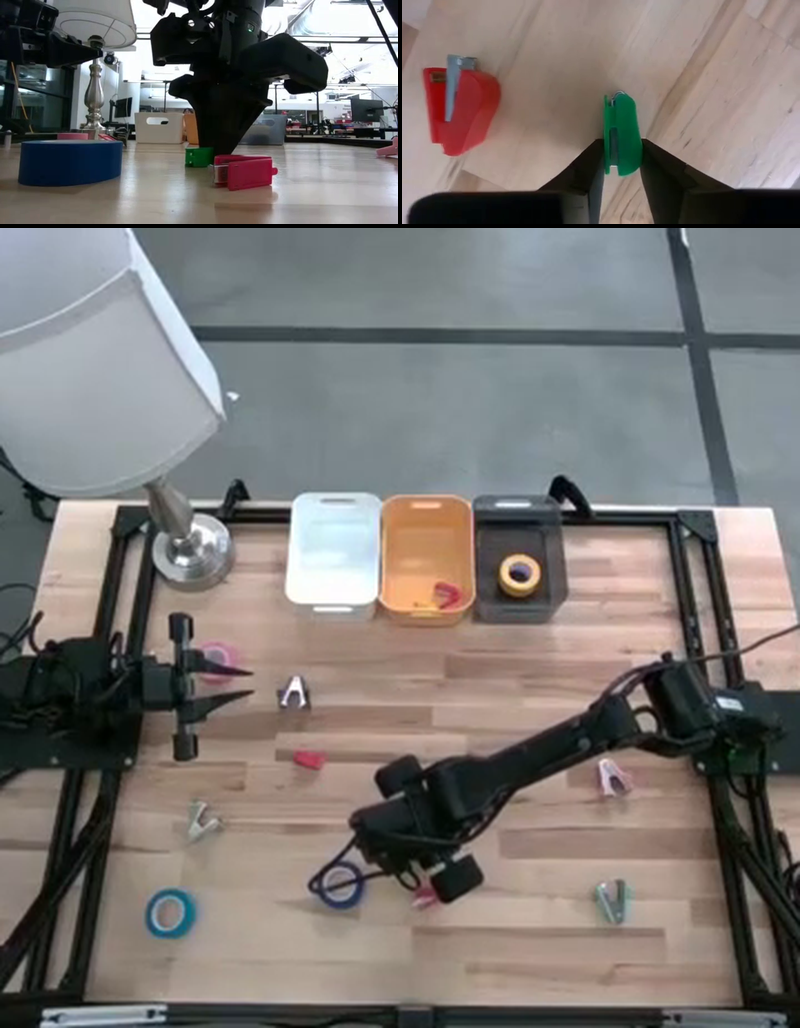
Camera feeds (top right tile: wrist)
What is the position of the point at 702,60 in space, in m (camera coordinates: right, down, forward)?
(0.053, -0.028, 0.108)

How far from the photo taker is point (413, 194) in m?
0.11

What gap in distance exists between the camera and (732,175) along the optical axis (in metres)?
0.12

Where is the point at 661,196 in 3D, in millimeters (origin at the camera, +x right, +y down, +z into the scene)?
(21, 31, 74)

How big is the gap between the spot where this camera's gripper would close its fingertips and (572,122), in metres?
0.03

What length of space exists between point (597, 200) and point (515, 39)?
0.09m

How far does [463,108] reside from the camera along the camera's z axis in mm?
92

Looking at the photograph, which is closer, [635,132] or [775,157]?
[635,132]

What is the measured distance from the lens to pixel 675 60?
0.352ft

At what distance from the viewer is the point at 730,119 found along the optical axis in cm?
11.5

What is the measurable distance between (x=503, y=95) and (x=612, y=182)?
7.8 centimetres

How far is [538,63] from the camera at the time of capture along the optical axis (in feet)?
0.34

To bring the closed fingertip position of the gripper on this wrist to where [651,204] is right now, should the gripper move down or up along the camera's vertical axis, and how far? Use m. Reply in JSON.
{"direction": "down", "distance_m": 0.021}

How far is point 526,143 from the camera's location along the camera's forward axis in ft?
0.36

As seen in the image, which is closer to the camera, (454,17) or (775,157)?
(454,17)

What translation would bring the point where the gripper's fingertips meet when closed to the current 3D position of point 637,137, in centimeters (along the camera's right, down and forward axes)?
(0.5, -0.7, -1.5)

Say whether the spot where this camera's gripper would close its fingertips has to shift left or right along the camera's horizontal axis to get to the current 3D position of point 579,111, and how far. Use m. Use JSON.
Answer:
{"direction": "left", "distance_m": 0.024}

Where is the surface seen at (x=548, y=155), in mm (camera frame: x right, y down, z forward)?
(-32, 25, 113)

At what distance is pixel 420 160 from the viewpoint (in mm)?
110

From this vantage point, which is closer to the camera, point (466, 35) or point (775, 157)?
point (466, 35)

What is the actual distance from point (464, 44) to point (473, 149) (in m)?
0.06

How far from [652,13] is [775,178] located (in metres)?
0.12

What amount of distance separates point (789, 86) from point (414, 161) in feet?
0.70

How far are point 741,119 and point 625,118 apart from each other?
2.87 inches

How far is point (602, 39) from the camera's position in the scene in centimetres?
10.3
